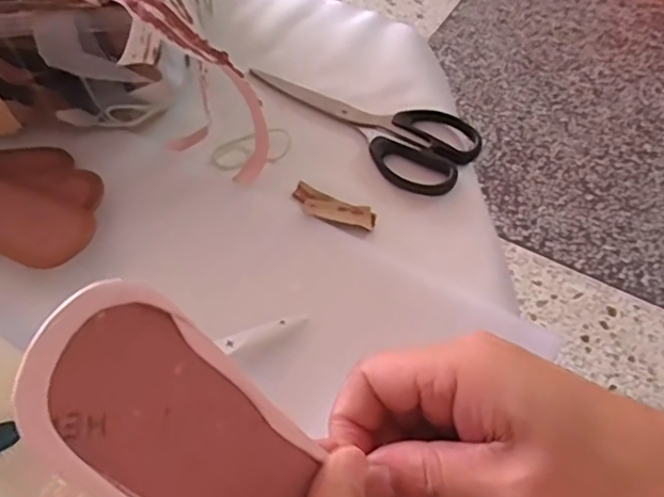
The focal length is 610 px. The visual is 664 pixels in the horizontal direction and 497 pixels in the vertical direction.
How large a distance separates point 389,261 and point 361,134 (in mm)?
120

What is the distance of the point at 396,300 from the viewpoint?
37.2cm

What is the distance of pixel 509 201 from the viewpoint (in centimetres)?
128.7

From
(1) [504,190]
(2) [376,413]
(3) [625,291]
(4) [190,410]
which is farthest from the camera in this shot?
(1) [504,190]

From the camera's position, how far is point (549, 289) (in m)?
1.173

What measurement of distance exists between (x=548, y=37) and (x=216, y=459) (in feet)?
5.303

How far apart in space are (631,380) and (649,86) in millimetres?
767

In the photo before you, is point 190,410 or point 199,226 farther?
point 199,226

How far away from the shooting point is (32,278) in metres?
0.374

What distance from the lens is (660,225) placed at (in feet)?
4.075

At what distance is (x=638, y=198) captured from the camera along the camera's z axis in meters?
1.277

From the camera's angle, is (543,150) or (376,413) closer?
(376,413)

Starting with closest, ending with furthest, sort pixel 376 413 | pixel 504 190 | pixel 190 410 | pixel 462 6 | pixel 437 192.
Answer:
pixel 190 410, pixel 376 413, pixel 437 192, pixel 504 190, pixel 462 6

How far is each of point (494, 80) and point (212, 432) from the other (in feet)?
4.779

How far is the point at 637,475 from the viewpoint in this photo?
20.9 cm

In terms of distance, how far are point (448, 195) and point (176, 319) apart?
29.4cm

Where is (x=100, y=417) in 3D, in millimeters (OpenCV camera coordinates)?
(-60, 44, 157)

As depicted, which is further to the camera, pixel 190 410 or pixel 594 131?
pixel 594 131

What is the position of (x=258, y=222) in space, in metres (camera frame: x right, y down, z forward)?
(-0.049, -0.018, 0.410)

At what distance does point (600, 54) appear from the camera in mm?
1517

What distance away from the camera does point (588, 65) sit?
4.928 ft

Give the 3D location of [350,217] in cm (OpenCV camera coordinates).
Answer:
(1.3, -2.2, 41.7)

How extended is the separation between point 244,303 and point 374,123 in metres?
0.183
